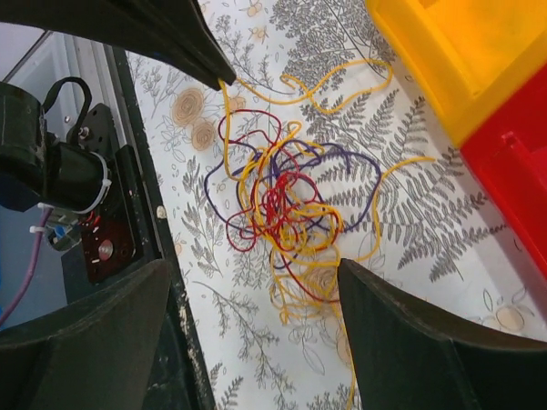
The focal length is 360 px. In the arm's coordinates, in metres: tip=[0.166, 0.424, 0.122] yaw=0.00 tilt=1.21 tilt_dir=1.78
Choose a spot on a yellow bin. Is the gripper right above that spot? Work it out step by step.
Yellow bin: at (471, 52)
Spot straight below the gripper: (331, 288)
Offset right in the picture ≈ 0.101 m
Offset up in the picture ≈ 0.138 m
Picture right, in the arm's axes = (cos(yaw), sin(yaw)) = (cos(0.00), sin(0.00)) = (1.000, 0.000)
Picture up, in the arm's axes = (-sin(yaw), cos(yaw)) = (0.000, 1.000)
Move = offset right * picture right + offset up * picture up = 0.101 * (1.000, 0.000) + 0.138 * (0.000, 1.000) = (0.101, 0.138) m
Target = tip + move = (0.166, 0.424) + (0.101, 0.138) = (0.267, 0.562) m
Distance to move = sqrt(0.101^2 + 0.138^2) = 0.171 m
Lined up (within 0.02 m)? 0.171 >= 0.02, so no
